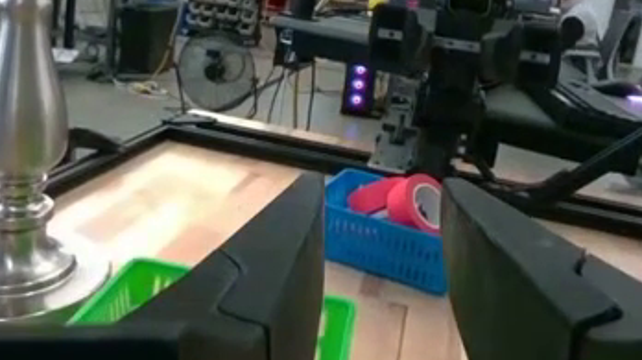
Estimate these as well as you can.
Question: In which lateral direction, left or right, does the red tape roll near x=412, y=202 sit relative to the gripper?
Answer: Confirmed: right.

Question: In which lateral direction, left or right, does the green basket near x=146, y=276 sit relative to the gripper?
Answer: Confirmed: left.

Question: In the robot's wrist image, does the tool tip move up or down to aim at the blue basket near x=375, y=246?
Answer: In the picture, down.

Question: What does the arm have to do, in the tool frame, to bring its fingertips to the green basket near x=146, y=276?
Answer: It's 12.6 cm to the left, 17.7 cm down and 21.5 cm forward.

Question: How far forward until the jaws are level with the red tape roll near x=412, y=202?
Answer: About 35.7 cm, forward only.

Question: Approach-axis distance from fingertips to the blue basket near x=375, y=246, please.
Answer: About 33.4 cm.

